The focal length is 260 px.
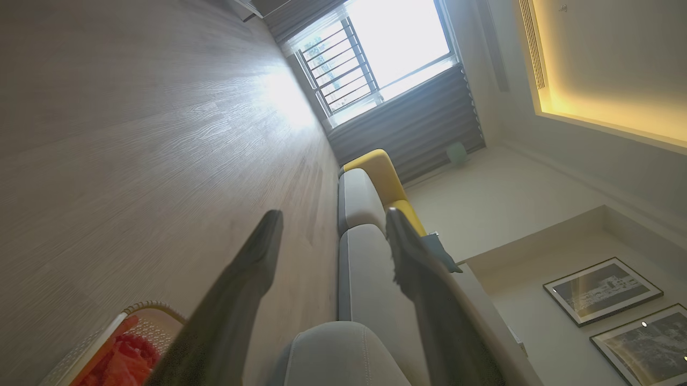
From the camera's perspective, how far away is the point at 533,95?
254.5 cm

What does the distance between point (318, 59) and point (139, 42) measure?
2.539 metres

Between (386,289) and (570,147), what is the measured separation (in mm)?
2407

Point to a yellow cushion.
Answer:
(381, 172)

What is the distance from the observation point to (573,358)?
1528 millimetres

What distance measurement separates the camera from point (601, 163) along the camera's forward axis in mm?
2155

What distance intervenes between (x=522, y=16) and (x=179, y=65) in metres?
2.730

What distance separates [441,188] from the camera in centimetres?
320.4

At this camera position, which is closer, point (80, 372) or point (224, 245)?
point (80, 372)

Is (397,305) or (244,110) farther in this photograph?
(244,110)

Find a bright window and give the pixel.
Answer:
(387,47)

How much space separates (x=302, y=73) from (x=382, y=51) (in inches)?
38.99

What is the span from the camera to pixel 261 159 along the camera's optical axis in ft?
4.316

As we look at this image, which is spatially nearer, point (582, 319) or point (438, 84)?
point (582, 319)

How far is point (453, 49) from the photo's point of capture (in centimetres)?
309.4

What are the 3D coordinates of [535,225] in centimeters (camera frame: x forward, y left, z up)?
(218.1, -163.0, -33.9)

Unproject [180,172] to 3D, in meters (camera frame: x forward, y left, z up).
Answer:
(0.769, 0.475, 0.038)

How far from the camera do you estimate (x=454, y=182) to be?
320.2 cm

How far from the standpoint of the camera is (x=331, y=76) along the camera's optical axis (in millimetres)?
3206
